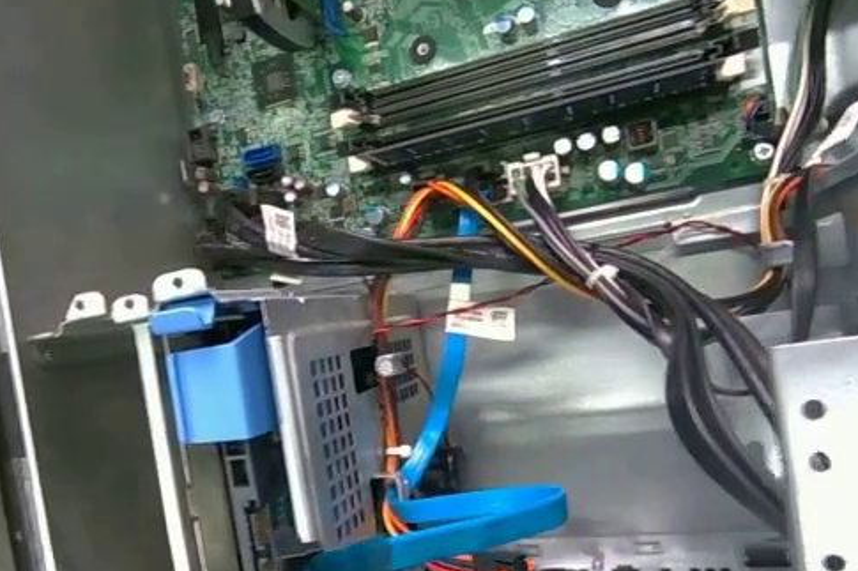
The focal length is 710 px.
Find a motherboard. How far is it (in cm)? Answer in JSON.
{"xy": [368, 59], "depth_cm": 31.1}
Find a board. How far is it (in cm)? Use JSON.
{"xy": [268, 94], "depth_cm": 33.2}
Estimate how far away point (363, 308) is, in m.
0.263
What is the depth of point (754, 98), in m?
0.247
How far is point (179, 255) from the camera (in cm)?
32.3
